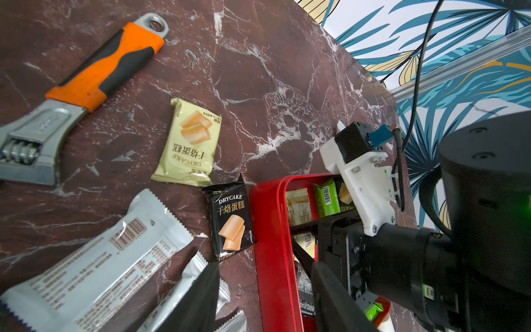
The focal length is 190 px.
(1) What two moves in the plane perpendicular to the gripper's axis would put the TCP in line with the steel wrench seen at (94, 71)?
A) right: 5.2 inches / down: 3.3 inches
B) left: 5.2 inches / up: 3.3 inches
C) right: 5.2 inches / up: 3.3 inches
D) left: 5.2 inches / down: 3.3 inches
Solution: B
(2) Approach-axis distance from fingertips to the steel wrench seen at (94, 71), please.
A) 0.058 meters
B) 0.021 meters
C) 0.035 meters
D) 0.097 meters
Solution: D
